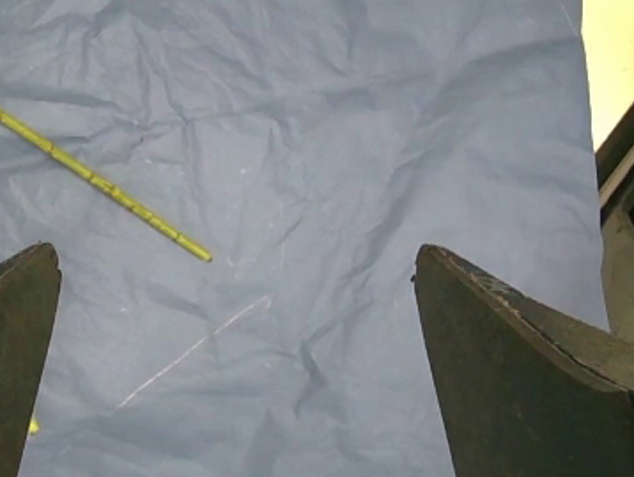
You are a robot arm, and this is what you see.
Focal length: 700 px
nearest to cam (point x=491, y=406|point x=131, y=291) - Point x=491, y=406.
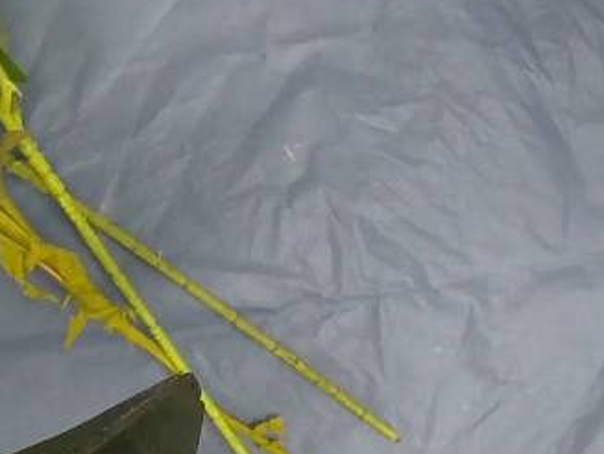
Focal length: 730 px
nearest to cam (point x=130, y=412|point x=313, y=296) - Point x=130, y=412.
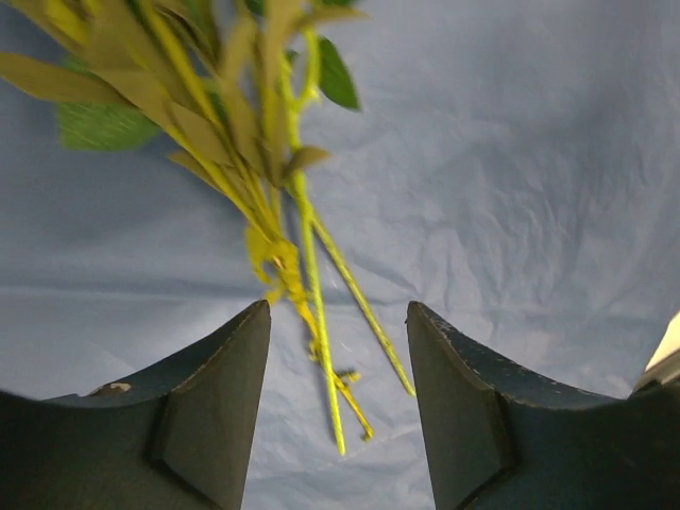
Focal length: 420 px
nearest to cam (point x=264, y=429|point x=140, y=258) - Point x=140, y=258.
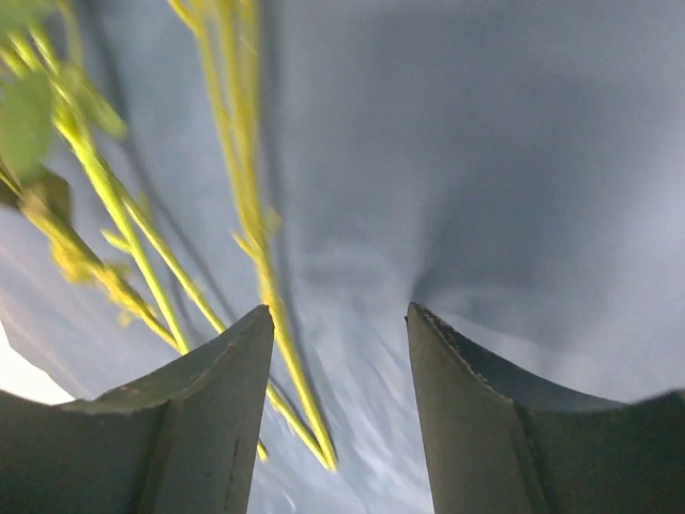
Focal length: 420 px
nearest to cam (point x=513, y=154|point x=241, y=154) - Point x=513, y=154.
